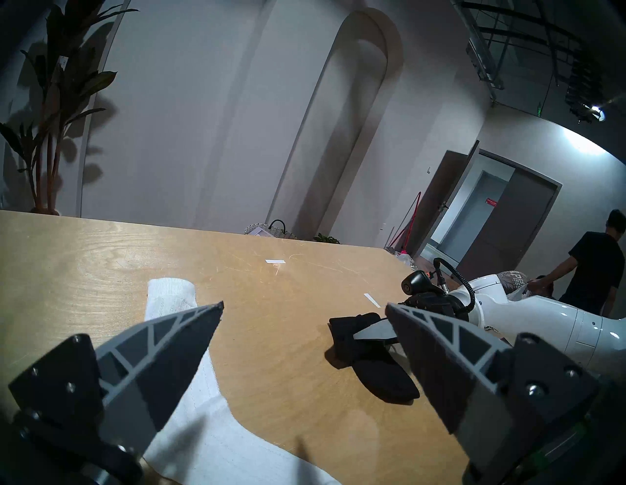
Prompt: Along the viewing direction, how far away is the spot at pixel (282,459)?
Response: approx. 17.3 cm

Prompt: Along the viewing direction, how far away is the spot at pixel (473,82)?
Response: approx. 298.2 cm

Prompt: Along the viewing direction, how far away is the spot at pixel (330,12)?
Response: approx. 136.7 cm

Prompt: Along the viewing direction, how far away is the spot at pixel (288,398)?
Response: approx. 23.5 cm

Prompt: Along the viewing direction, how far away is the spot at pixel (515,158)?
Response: approx. 326.5 cm

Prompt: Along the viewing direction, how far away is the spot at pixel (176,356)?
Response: approx. 7.4 cm

